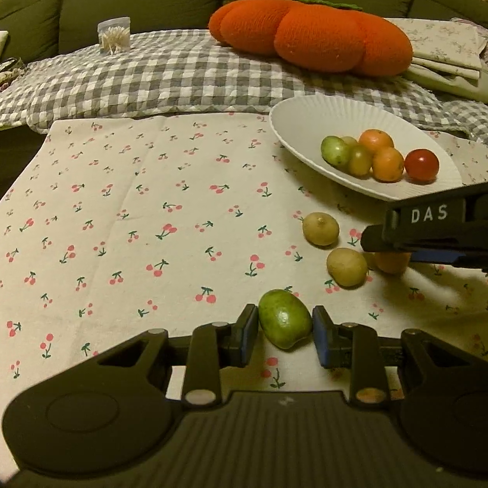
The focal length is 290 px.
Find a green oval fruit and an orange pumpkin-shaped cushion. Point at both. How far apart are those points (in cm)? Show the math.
Green oval fruit: at (286, 323), depth ≈ 14.3 cm
Orange pumpkin-shaped cushion: at (313, 32), depth ≈ 30.6 cm
Difference across the image ≈ 31.7 cm
Depth difference = 30.6 - 14.3 = 16.3 cm
Distance = √(difference across the image² + depth difference²) = √(31.7² + 16.3²) = 35.6 cm
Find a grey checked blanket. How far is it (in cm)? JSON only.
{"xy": [145, 83], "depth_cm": 31.6}
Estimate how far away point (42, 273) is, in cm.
16.4
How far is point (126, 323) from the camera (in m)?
0.16
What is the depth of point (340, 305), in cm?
18.3
